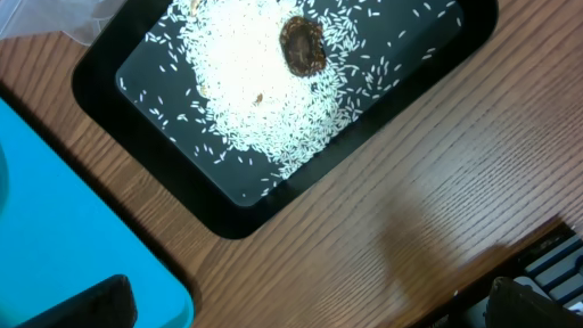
Query: What is the depth value of the black tray near 232,214 in inches? Just the number.
Result: 14
Query: What's the distance to pixel 343,222 from the camera position in inches? Just the number.
Result: 14
Query: Looking at this photo, what's the depth of pixel 72,138 in inches? Just the number.
Result: 14
Query: Find the distance between the black tray near 232,214 and pixel 72,138. Answer in inches. Just the number.
Result: 7
Query: Tell me how far into the scene pixel 159,33 sits, measured from the camera. Answer in inches. Just the number.
Result: 12
